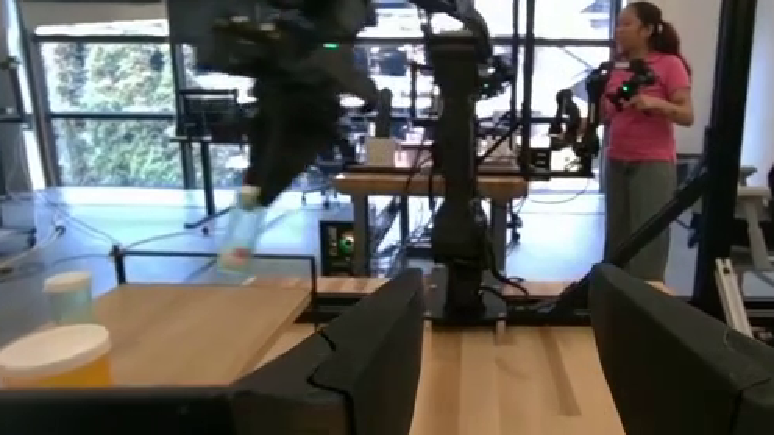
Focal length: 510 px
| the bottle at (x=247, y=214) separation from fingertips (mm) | 318 |
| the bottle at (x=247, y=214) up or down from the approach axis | down |
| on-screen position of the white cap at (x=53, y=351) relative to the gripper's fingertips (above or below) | below |
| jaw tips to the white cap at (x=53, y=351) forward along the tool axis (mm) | 108 |
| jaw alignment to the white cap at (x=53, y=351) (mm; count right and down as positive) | (-209, 97) |
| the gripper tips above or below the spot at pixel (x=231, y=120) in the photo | below |
